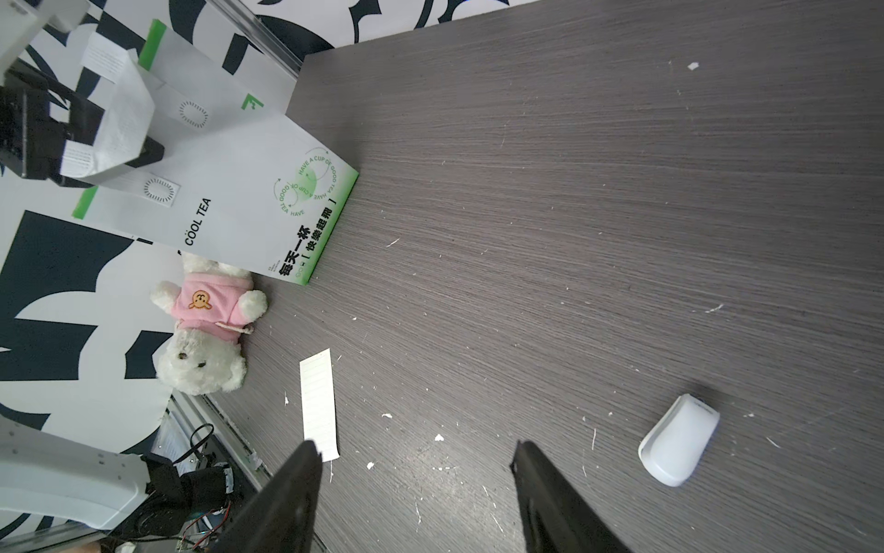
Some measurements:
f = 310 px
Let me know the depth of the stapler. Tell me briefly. Depth: 0.209 meters.
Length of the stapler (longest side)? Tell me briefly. It comes to about 0.060 meters.
